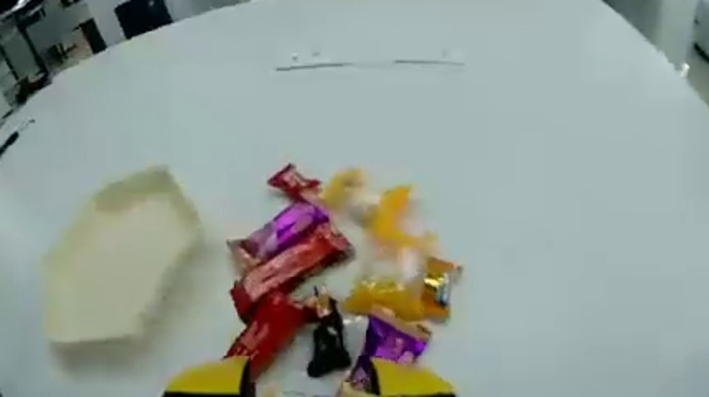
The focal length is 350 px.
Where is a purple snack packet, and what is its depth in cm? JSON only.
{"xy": [300, 218], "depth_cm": 27.1}
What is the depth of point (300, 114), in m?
0.408
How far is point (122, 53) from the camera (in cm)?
107.1
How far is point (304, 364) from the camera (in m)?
0.205
